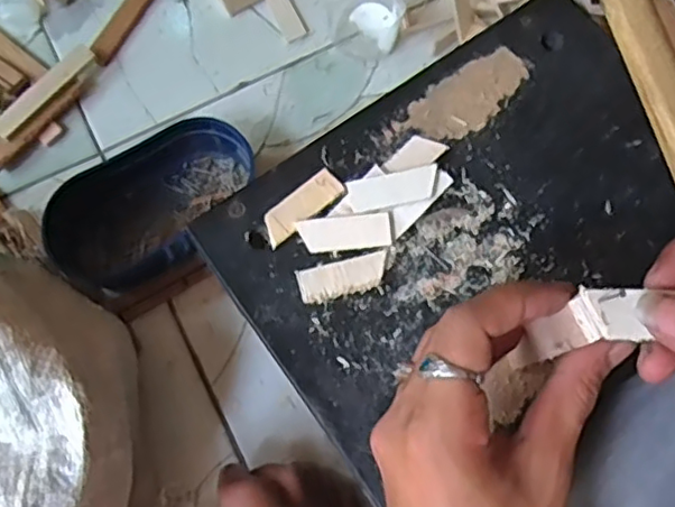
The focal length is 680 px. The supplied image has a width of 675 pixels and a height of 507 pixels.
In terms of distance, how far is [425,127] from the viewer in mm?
400

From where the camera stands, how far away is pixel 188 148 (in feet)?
1.762

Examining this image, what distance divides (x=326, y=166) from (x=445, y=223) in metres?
0.075

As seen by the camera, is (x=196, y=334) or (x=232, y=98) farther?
(x=232, y=98)

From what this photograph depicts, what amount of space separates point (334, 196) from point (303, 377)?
101 mm

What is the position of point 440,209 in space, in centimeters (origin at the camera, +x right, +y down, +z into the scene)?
(5.8, -2.5, 38.5)

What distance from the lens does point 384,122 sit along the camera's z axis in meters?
0.402

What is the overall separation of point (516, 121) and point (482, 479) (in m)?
0.231

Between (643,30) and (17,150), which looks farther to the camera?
(17,150)

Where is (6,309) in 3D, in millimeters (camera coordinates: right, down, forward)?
(-175, 29, 362)

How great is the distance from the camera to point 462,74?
16.10 inches

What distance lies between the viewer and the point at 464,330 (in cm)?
25.0

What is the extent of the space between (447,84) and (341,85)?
167mm

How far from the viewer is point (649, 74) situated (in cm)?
26.0

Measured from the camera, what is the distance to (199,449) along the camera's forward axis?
479 mm

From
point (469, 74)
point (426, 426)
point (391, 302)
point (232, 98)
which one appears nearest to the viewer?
point (426, 426)

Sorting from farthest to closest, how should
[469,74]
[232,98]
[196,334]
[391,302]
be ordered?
[232,98], [196,334], [469,74], [391,302]

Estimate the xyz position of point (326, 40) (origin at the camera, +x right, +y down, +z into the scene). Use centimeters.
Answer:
(-0.9, -17.7, 57.0)

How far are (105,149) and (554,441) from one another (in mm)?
420

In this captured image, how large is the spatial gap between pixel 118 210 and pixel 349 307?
24.1 centimetres

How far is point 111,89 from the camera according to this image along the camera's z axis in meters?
0.561

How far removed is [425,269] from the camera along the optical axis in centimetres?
37.5

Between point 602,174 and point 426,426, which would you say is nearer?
point 426,426
